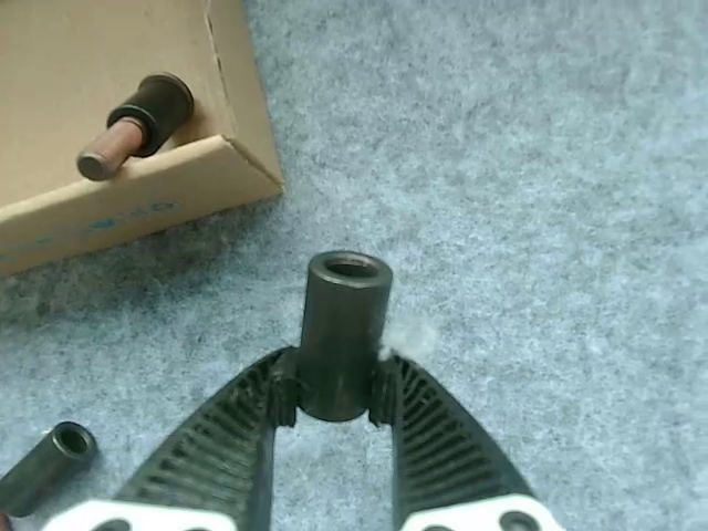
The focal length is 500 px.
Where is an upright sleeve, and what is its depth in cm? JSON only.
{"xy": [345, 333], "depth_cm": 11.1}
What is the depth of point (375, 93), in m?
0.192
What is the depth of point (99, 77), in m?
0.213
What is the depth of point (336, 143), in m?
0.193
